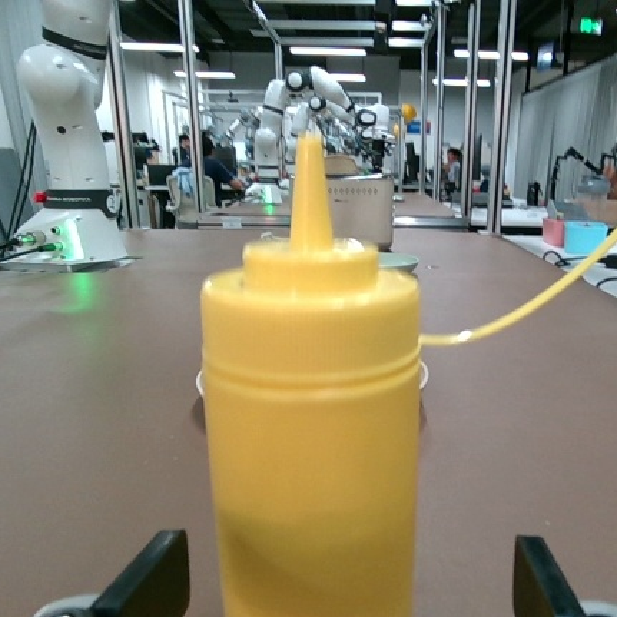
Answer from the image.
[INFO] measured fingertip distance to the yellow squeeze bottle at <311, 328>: 8.0 cm
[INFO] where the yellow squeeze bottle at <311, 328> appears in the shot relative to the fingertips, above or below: above
